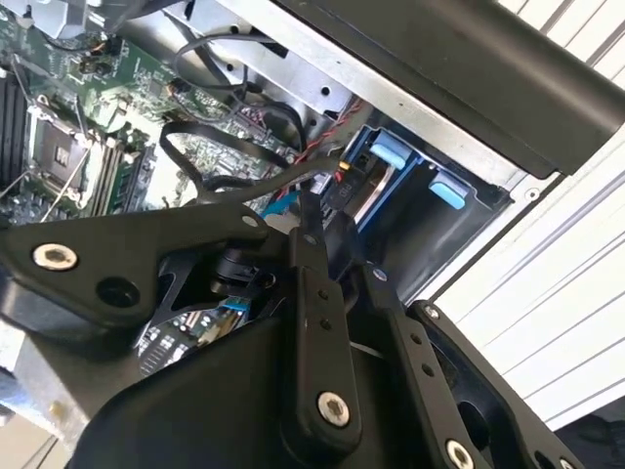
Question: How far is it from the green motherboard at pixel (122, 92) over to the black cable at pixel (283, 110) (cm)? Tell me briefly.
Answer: ~15.4 cm

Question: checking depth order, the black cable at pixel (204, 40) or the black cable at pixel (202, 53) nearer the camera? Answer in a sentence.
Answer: The black cable at pixel (204, 40) is the nearer one.

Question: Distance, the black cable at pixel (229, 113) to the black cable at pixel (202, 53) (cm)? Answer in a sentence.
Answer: The distance is about 5.4 cm.

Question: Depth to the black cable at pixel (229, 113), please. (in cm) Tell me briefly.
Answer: Close to 31.4 cm.

